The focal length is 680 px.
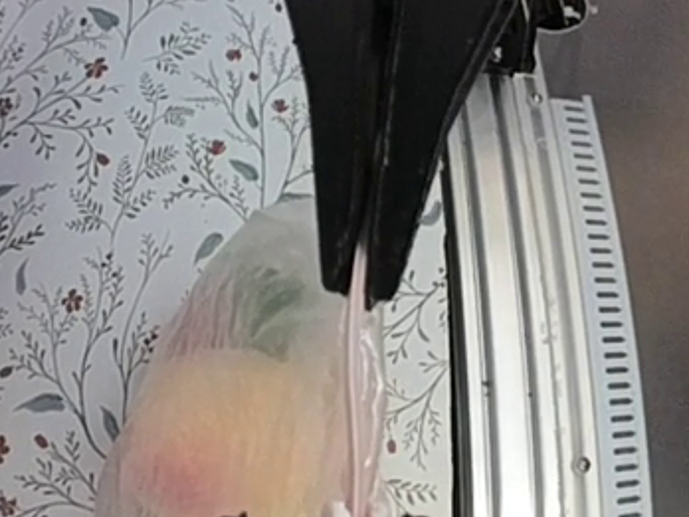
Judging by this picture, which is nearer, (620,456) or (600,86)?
(620,456)

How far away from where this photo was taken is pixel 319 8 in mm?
92

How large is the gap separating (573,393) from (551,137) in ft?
0.64

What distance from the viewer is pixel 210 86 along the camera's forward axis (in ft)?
1.54

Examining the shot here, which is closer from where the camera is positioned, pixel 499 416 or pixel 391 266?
pixel 391 266

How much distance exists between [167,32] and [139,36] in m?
0.02

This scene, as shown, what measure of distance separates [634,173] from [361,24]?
46.3 centimetres

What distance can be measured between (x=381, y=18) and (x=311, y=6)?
0.035 ft

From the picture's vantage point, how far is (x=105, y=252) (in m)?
0.41

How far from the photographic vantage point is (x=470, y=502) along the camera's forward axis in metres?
0.39

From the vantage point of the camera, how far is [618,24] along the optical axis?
0.55 meters

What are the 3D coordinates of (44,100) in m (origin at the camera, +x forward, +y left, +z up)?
(0.448, 0.218, 0.113)

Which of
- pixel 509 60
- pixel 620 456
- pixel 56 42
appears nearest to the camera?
pixel 620 456

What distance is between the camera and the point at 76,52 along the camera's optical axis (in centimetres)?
46.6

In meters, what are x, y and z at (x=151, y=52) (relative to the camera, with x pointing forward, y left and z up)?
(0.474, 0.145, 0.153)

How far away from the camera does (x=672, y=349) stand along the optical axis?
445mm

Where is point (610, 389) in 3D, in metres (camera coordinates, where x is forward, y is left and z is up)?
(0.428, -0.179, -0.090)

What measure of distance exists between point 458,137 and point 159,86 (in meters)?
0.22

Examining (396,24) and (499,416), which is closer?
(396,24)

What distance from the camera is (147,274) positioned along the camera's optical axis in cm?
41.4

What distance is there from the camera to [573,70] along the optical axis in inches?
20.65

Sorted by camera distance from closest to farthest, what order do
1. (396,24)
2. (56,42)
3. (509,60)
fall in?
(396,24) < (56,42) < (509,60)

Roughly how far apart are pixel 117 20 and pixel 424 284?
12.08 inches
